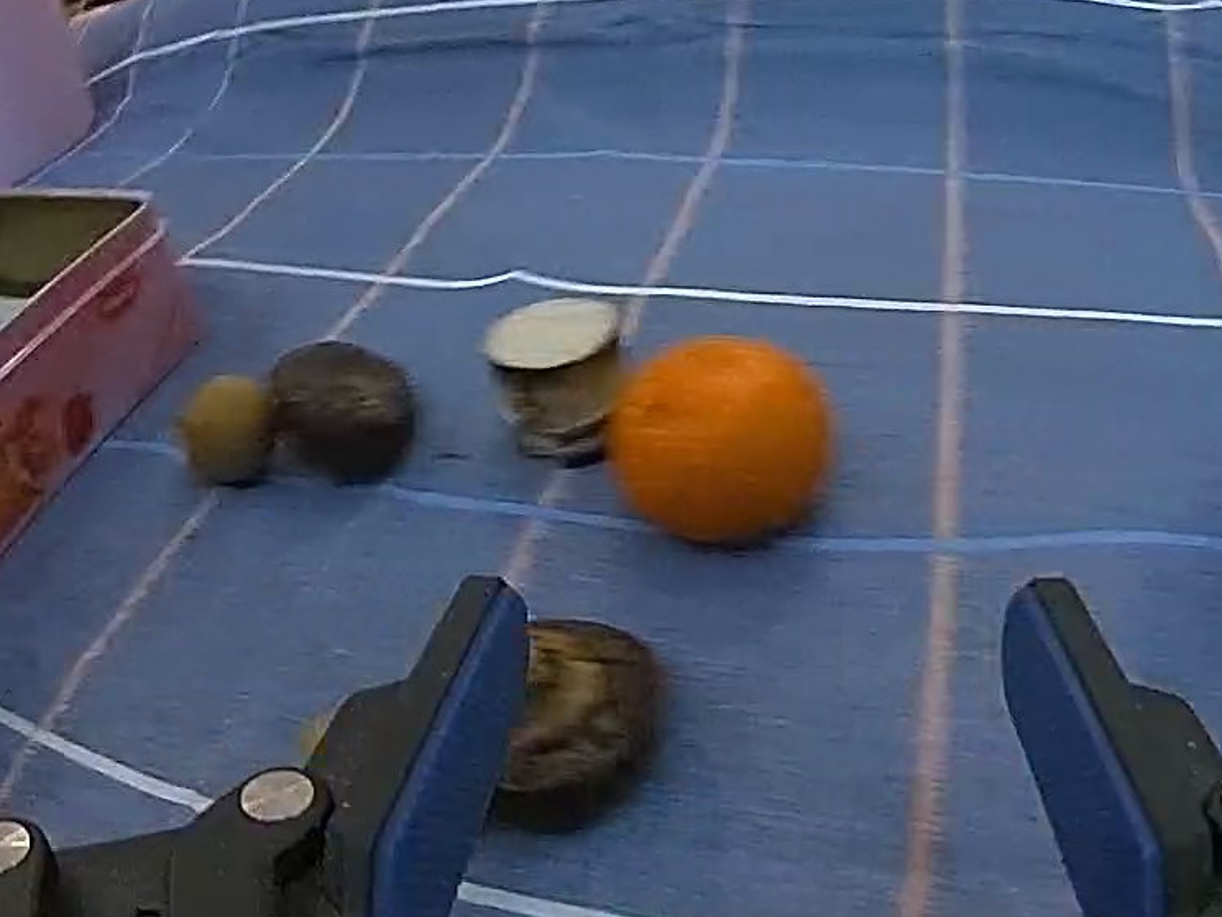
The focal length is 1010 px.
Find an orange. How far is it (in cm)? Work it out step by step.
Position in the image: (725, 423)
Edge pixels: (606, 440), (828, 440)
Span in the image = 828 - 606 = 222 px
Physical span ≈ 4.5 cm
Depth = focal length × physical span / span in the image = 1010 × 4.5 / 222 = 20.5 cm
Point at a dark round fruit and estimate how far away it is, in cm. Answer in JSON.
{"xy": [340, 400], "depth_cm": 22.1}
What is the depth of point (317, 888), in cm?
6.5
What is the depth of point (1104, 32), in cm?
36.6
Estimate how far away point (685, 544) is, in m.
0.211
